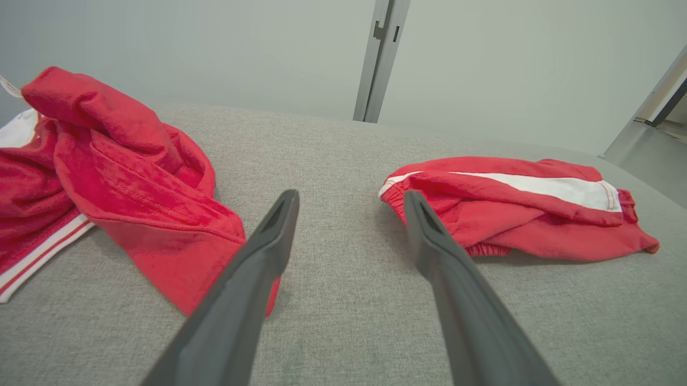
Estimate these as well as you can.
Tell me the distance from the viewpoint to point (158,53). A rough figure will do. 0.59 metres from the camera.
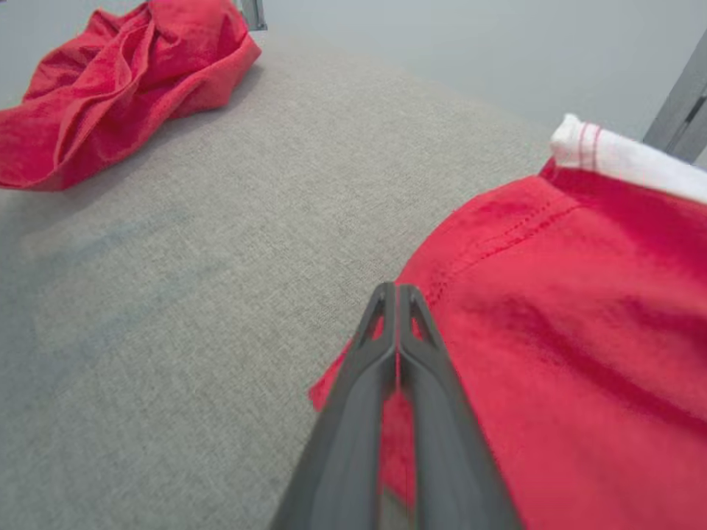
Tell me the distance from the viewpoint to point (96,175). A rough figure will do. 0.25 metres from the camera.
